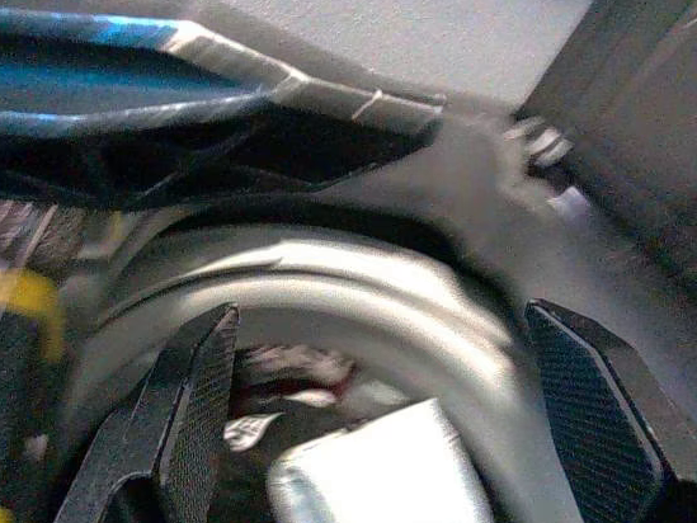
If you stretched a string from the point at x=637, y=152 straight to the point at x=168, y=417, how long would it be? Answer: 0.352 meters
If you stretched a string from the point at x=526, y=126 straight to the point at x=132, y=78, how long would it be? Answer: 0.407 meters
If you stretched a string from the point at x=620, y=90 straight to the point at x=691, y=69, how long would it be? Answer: 0.047 meters
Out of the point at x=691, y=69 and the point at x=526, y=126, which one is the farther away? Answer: The point at x=526, y=126
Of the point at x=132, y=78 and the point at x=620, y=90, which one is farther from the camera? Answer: The point at x=620, y=90
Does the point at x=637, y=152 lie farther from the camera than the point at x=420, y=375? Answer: No
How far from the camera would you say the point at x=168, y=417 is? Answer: 0.074 meters
